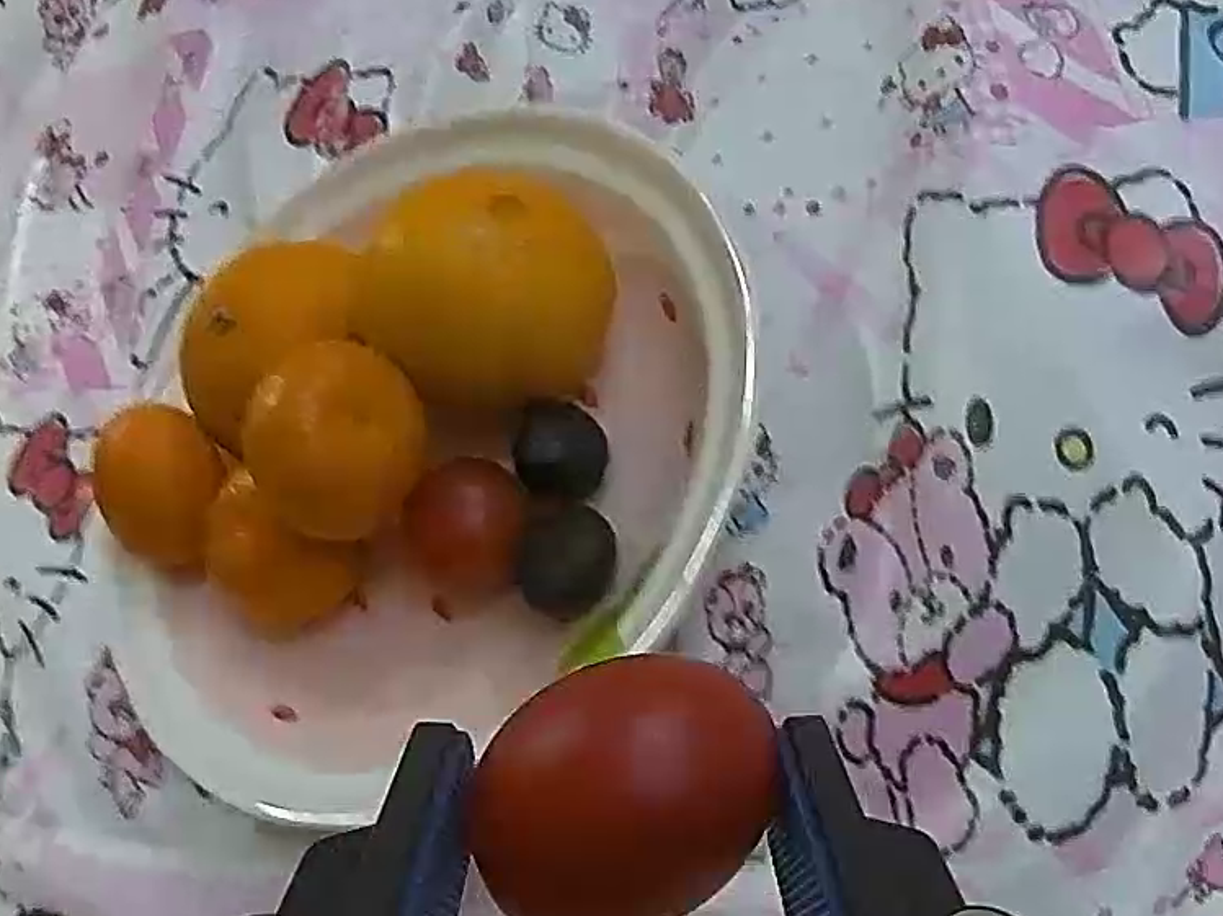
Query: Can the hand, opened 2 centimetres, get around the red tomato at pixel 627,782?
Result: no
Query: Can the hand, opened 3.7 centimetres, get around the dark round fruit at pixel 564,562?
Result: yes
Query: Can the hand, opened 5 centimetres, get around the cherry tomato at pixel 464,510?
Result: yes
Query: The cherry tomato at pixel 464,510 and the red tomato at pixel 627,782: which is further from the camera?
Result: the cherry tomato
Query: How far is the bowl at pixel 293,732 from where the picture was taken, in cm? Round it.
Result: 24 centimetres
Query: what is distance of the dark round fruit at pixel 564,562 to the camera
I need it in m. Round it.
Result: 0.22 metres
